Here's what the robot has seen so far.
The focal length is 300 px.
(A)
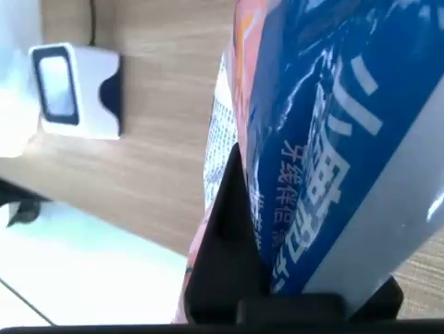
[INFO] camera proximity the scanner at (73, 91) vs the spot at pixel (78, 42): the scanner at (73, 91)
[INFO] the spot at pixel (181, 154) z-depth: 34.8 centimeters
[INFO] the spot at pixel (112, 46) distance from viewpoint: 40.2 centimeters
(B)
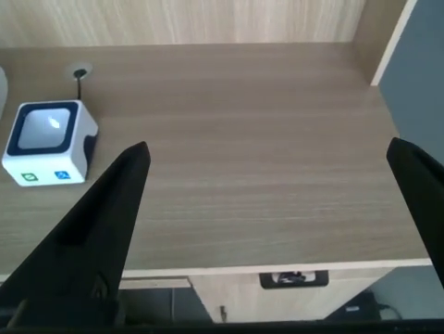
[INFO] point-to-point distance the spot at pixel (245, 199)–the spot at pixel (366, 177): 19.2 centimeters
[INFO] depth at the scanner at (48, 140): 44.1 centimeters
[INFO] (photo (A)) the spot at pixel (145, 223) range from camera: 39.1 centimeters
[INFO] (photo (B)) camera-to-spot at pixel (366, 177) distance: 45.1 centimeters
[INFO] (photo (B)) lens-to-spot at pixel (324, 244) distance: 39.4 centimeters
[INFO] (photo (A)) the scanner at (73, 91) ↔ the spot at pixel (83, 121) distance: 3.5 centimeters
